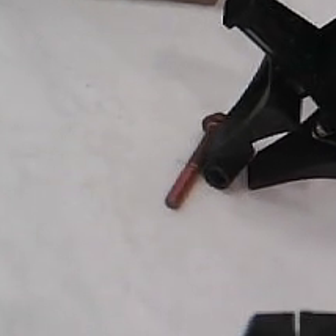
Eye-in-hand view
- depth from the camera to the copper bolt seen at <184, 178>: 446 mm
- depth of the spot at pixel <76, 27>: 494 mm
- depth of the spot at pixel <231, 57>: 528 mm
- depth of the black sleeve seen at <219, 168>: 450 mm
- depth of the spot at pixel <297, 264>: 450 mm
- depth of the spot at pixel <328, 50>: 380 mm
